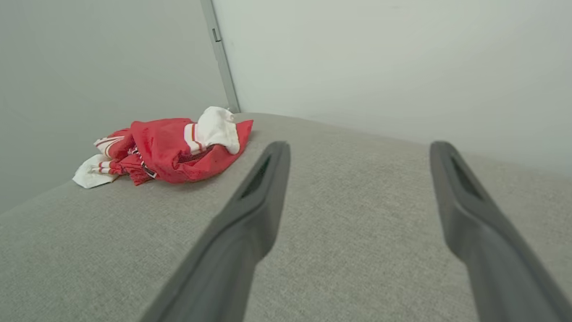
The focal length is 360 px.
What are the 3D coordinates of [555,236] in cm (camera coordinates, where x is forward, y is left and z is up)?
(26.2, -22.3, -6.6)

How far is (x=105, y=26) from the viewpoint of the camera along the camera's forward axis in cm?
84.1

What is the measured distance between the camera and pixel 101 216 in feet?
1.435

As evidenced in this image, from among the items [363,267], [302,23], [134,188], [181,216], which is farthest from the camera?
[302,23]

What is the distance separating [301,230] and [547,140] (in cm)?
44.3

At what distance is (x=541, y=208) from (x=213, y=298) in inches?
13.30

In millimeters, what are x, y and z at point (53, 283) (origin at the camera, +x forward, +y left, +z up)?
(358, 204, -108)

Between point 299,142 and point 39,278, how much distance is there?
31.6 cm

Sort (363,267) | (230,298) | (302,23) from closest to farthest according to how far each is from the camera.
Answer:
1. (230,298)
2. (363,267)
3. (302,23)

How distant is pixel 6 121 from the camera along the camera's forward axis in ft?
2.576

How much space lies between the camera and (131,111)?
0.928m

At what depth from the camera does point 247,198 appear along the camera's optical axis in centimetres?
9.1

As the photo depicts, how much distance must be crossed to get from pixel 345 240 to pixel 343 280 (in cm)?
4.4

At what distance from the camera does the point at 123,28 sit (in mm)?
865

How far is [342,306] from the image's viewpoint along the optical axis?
10.05 inches

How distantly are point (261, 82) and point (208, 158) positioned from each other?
1.866 ft

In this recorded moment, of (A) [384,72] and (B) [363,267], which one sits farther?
(A) [384,72]

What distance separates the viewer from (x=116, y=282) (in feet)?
1.100

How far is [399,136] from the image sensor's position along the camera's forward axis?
71.3 centimetres

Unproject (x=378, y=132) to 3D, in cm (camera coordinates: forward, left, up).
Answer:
(75.1, -20.0, 6.2)

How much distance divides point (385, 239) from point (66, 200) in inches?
16.16

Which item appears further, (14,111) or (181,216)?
(14,111)

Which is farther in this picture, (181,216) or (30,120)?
(30,120)
